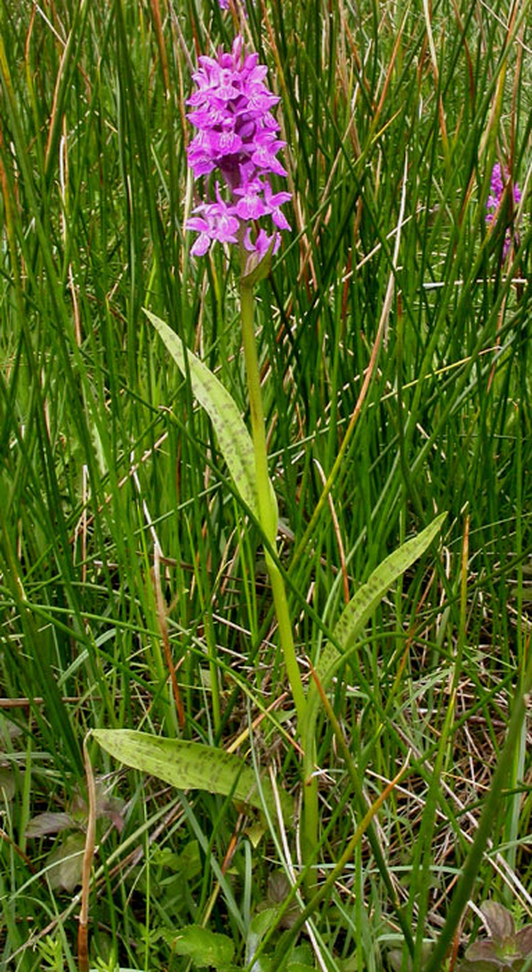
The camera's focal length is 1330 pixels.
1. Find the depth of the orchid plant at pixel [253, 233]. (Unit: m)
0.490
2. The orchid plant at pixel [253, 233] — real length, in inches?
11.7
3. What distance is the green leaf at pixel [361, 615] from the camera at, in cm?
45.8
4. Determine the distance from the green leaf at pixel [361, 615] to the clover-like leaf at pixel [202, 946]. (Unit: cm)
12.2
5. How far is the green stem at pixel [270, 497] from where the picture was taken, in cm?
47.1
